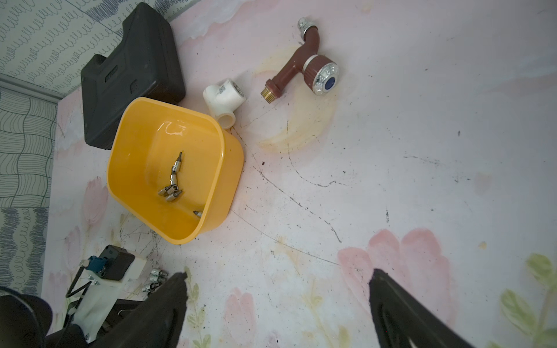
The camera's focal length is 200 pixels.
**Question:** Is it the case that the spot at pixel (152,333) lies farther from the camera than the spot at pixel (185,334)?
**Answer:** No.

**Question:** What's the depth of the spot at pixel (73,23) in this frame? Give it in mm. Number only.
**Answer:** 440

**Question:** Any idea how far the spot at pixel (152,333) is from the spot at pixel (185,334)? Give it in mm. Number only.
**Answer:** 316

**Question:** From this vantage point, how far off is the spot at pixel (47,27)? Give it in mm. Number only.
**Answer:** 440

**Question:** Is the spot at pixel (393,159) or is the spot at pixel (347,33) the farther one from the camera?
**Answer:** spot at pixel (347,33)

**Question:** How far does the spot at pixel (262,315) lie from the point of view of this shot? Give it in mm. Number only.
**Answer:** 259

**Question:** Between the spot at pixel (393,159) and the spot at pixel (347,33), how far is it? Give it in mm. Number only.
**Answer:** 165

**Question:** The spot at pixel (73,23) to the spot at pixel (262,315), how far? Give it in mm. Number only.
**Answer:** 683

